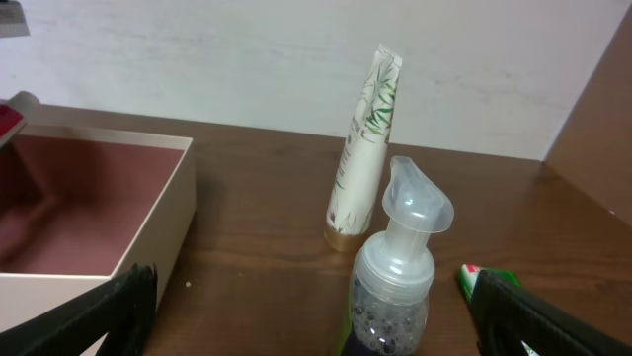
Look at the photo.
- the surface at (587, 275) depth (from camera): 38 cm.
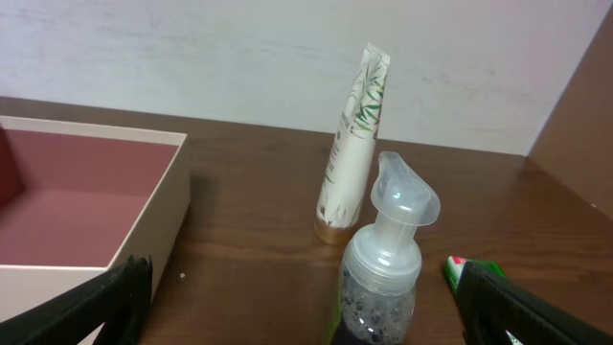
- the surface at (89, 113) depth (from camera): 56 cm.
